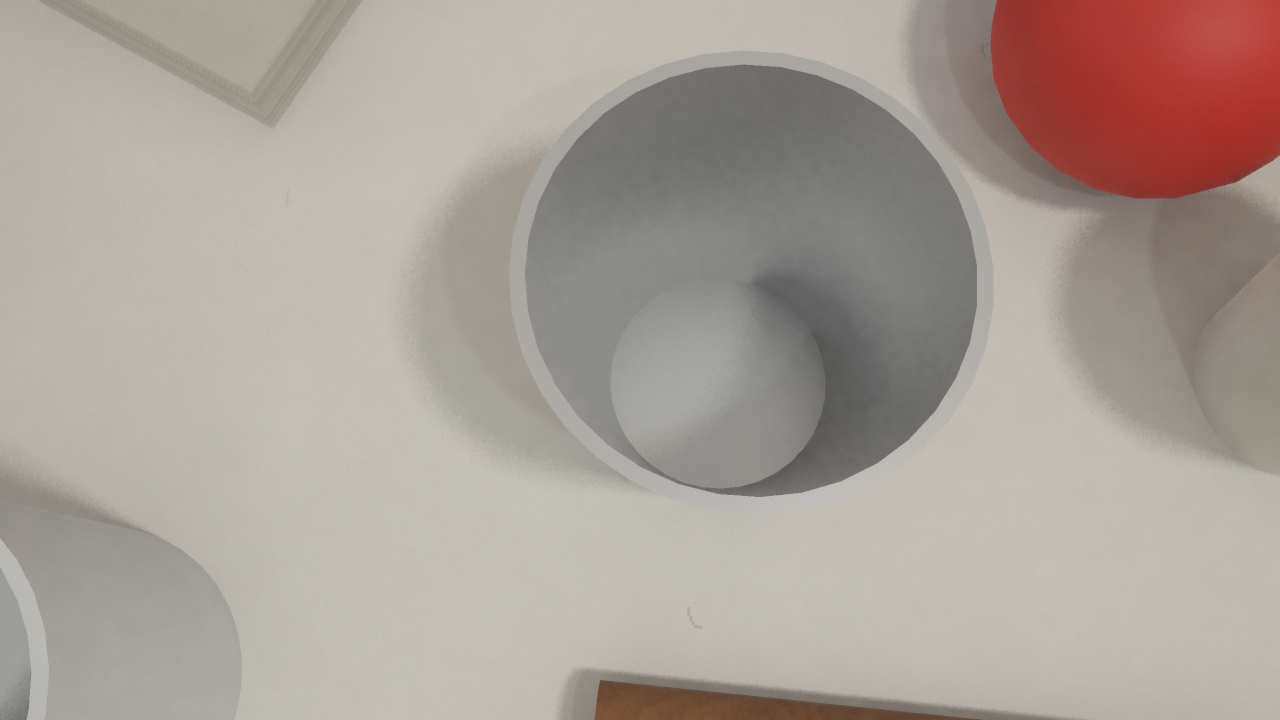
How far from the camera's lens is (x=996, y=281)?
0.32 m

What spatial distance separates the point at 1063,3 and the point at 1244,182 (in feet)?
0.32

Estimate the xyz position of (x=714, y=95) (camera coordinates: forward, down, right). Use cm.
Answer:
(23.4, -5.4, 1.5)

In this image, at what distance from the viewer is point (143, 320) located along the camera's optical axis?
31.6 centimetres

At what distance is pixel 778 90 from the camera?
0.763ft

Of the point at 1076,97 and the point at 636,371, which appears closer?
the point at 1076,97

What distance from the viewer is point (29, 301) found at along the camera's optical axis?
0.32 meters

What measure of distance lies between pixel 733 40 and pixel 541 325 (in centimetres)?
14.8

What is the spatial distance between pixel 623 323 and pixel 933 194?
0.342 ft

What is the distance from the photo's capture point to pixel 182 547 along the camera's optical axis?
30.2 centimetres

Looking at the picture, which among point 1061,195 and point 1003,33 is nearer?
point 1003,33

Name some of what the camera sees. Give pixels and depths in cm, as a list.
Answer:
- cup (751, 282): 31.3 cm

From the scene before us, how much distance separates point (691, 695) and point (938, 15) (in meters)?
0.20

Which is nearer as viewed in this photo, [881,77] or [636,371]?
[636,371]

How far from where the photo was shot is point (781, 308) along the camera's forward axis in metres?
0.31

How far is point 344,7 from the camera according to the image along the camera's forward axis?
0.33 metres

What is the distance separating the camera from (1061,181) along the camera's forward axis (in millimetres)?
325

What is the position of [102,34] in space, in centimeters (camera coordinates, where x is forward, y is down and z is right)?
(33.5, -9.4, -15.6)
